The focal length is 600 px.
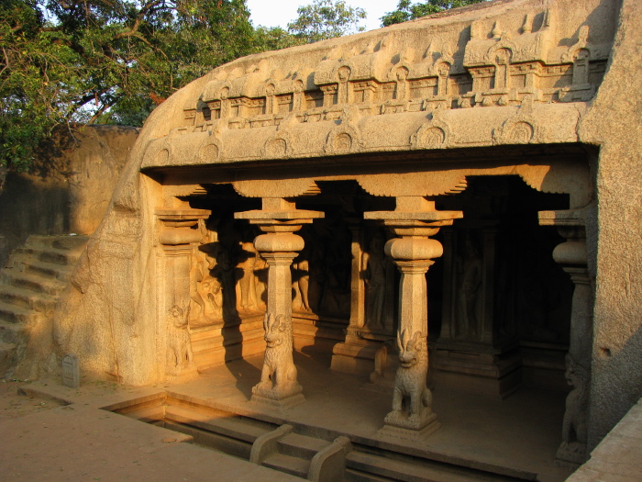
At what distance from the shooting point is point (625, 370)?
181 inches

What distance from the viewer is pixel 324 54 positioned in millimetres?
7754

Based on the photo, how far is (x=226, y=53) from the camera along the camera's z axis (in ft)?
43.6

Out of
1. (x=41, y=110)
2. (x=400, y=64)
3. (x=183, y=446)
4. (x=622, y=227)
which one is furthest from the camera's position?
(x=41, y=110)

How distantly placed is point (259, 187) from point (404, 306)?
2.24 m

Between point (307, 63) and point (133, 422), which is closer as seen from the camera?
point (133, 422)

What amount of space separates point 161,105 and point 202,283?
9.25 ft

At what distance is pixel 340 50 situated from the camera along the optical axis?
7.64 m

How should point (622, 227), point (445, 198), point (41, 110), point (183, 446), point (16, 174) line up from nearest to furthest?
point (622, 227) < point (183, 446) < point (445, 198) < point (41, 110) < point (16, 174)

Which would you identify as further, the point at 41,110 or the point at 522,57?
the point at 41,110

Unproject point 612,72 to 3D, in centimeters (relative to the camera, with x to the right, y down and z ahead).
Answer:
(233, -134, 477)

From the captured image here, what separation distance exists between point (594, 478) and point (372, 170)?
374 centimetres

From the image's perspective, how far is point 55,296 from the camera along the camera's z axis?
9.12 m

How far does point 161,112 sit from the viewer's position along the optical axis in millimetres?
8258

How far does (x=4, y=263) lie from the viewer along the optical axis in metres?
11.3

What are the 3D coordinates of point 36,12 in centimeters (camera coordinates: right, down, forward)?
(-527, -423, 1104)

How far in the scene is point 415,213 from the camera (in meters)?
5.76

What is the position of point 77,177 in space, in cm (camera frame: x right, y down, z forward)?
(-522, -136, 1277)

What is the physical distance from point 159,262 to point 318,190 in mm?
2720

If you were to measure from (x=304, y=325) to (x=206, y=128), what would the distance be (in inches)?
156

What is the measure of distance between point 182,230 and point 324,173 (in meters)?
2.58

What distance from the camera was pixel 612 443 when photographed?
3.43 meters

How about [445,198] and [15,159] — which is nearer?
[445,198]
